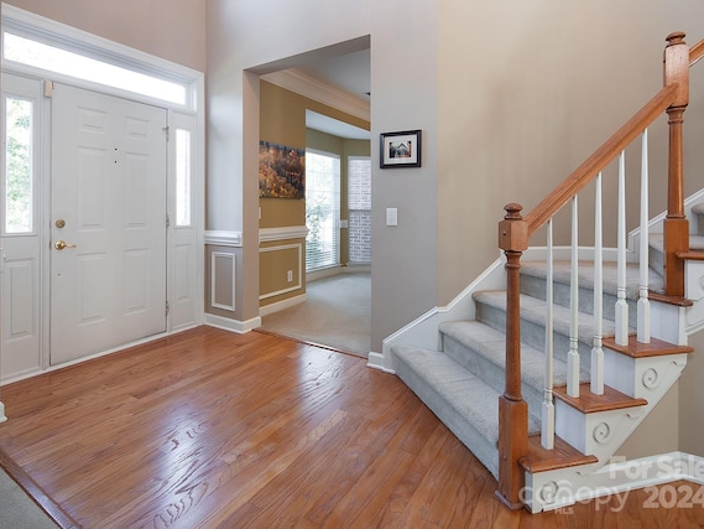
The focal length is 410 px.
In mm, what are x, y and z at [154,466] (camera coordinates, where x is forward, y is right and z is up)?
(1807, -882, -898)

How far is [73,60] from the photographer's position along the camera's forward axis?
2984mm

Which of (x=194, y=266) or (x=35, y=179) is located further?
(x=194, y=266)

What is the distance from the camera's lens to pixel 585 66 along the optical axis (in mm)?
2880

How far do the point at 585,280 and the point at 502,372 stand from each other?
0.64m

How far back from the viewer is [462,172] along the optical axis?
2.76 metres

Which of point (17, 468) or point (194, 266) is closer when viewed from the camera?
point (17, 468)

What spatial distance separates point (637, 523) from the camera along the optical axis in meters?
1.51

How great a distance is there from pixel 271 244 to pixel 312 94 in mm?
2017

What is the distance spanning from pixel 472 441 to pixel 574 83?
2514 millimetres

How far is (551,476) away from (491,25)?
105 inches

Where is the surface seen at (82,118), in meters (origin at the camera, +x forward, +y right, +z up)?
(3.00, -2.00, 1.08)

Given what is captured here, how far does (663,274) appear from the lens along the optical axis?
1800mm

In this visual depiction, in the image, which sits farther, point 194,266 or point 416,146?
point 194,266

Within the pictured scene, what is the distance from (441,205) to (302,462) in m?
1.75

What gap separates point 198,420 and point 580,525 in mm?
1811

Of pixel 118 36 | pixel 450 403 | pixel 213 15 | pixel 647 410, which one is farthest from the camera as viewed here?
pixel 213 15

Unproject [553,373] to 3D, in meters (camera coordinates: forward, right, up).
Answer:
(1.80, 0.87, -0.47)

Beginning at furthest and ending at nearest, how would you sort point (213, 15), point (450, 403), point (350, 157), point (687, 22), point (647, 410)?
point (350, 157)
point (213, 15)
point (687, 22)
point (450, 403)
point (647, 410)

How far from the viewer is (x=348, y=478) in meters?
1.75

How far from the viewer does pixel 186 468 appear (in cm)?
179

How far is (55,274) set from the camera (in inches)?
114

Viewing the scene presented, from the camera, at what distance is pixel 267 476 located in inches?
68.9
